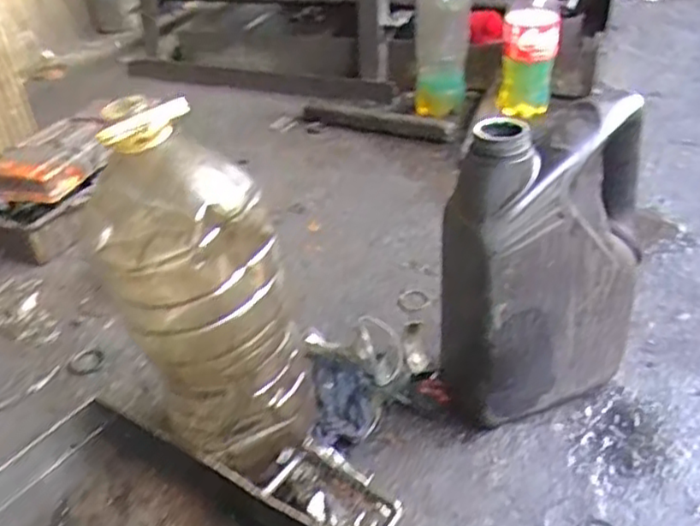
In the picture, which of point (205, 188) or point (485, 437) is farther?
point (485, 437)

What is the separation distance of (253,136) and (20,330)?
2.480 ft

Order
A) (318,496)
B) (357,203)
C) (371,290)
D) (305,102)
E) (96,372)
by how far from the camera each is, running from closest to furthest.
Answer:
(318,496) → (96,372) → (371,290) → (357,203) → (305,102)

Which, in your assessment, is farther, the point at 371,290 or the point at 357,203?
the point at 357,203

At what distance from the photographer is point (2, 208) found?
1.121m

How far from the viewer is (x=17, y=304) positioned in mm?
1045

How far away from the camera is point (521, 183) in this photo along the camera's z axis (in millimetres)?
617

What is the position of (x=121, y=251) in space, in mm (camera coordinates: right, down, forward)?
(-190, -10, 565)

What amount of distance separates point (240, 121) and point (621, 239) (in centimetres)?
118.0

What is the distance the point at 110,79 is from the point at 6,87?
61.7 cm

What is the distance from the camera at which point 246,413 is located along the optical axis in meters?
0.681

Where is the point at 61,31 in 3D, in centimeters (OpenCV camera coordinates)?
(-91.4, -73.3, 215.2)

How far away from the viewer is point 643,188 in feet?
3.835

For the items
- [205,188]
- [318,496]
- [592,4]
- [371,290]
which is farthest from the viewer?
[592,4]

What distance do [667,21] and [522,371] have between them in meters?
1.137

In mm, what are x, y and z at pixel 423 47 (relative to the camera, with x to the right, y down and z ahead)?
(157, -462, 1459)

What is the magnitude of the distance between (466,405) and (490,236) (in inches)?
9.50

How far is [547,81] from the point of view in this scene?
1421 millimetres

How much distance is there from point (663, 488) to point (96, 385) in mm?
687

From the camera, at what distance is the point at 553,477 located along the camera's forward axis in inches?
28.33

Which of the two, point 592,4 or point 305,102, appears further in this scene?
point 592,4

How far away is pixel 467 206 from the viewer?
0.625 m

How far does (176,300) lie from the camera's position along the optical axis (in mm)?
582
